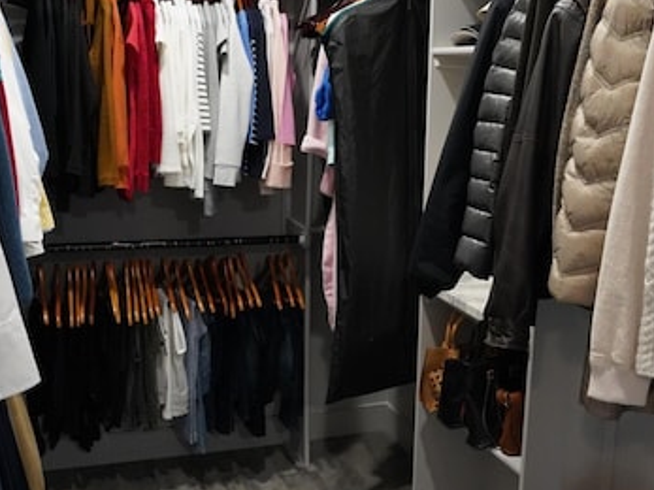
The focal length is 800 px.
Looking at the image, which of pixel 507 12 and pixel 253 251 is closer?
pixel 507 12

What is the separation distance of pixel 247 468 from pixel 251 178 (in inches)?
45.7

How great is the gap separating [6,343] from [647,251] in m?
0.97

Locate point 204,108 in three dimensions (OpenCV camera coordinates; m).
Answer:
(-0.42, -0.48, 2.86)

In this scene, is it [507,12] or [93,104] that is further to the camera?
[93,104]

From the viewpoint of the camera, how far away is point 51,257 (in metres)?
3.20

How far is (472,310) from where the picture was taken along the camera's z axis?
6.99 feet

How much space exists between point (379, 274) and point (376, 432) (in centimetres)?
135

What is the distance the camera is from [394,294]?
2524 millimetres

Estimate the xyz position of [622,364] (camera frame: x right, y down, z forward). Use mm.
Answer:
(488, 199, 1280)

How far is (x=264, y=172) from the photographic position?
9.74 ft

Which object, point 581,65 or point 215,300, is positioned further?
point 215,300

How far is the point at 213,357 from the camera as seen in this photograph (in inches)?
124

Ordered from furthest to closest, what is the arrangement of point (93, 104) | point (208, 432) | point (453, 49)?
point (208, 432) > point (93, 104) > point (453, 49)

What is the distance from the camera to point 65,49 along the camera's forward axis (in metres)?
2.78

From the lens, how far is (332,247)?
2565 millimetres

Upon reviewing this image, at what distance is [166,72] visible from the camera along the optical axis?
284 cm

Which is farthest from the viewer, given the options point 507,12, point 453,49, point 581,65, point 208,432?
point 208,432

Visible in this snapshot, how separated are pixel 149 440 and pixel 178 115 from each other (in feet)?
4.51

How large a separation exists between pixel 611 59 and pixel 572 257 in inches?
14.3

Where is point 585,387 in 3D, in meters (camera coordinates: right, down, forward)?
(0.54, 0.30, 1.64)

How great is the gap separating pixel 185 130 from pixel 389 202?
2.67ft

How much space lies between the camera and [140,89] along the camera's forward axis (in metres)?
2.82
